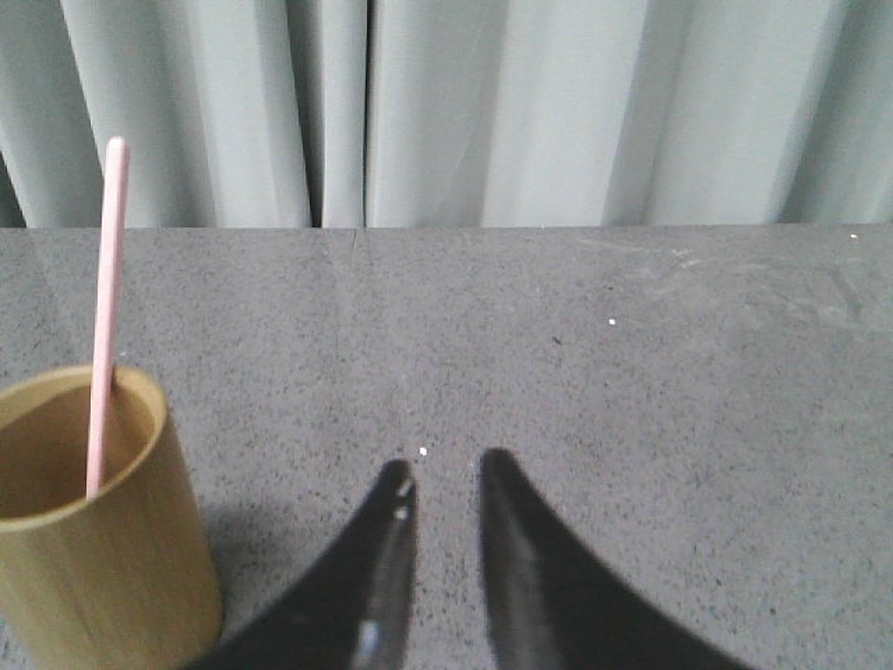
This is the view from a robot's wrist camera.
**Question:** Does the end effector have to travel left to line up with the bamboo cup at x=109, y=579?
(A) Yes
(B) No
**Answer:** (A) Yes

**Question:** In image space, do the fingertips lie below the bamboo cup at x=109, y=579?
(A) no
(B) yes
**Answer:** (A) no

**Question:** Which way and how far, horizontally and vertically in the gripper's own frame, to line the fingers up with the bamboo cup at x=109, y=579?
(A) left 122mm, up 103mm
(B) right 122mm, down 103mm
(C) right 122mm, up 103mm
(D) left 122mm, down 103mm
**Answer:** (D) left 122mm, down 103mm

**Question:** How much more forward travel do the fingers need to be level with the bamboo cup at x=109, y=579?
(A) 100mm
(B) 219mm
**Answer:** (A) 100mm

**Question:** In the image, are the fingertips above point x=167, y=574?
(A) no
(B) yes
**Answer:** (B) yes

